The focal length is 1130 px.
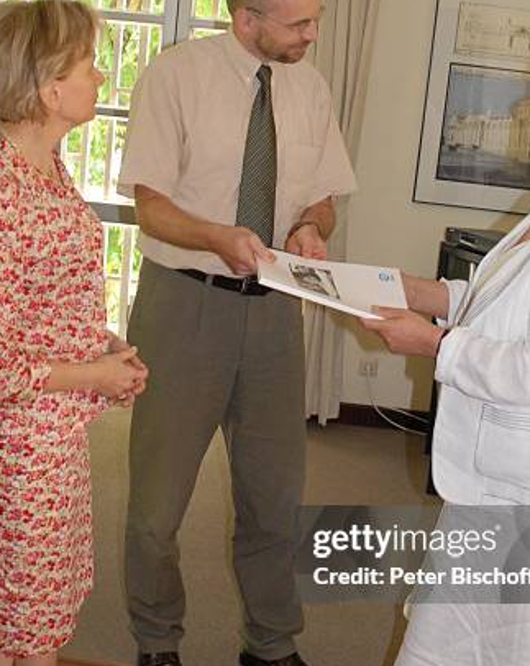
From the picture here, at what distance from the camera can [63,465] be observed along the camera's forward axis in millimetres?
2035

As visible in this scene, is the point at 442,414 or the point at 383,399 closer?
the point at 442,414

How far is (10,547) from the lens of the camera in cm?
199

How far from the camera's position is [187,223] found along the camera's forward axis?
2.48 meters

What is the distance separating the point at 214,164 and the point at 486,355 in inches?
35.3

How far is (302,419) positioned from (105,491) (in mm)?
1702

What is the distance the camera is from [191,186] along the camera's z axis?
263cm

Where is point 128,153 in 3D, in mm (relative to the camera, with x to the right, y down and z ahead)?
(-309, -408, 2612)

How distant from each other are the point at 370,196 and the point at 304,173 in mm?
2735

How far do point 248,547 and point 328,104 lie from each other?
3.70ft

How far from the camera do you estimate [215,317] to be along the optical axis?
2616mm

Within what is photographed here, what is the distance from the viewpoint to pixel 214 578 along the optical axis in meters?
3.55

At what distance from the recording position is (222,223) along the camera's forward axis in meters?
2.63

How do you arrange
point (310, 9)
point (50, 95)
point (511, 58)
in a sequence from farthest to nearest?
point (511, 58) → point (310, 9) → point (50, 95)

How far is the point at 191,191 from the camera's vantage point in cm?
264

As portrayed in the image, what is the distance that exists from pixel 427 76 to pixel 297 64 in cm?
268

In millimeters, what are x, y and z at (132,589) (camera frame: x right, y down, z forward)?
(-325, 627, 2750)

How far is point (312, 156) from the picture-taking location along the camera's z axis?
2775 millimetres

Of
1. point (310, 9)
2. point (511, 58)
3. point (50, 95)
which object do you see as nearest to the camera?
point (50, 95)

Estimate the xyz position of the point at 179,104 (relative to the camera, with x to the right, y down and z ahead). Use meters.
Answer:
(-0.19, -0.52, 2.61)

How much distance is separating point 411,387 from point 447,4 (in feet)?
5.95

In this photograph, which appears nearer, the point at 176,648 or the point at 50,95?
the point at 50,95
